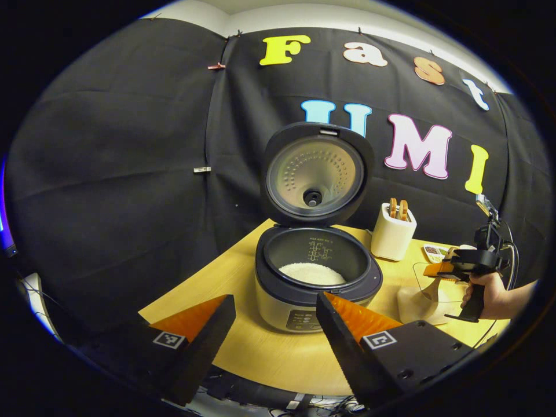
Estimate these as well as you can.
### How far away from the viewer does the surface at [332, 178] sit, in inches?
14.7 in

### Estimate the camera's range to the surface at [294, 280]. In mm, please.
252 mm

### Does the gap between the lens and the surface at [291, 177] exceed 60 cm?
No

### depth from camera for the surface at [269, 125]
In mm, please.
850 mm

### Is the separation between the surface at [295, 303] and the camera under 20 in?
Yes

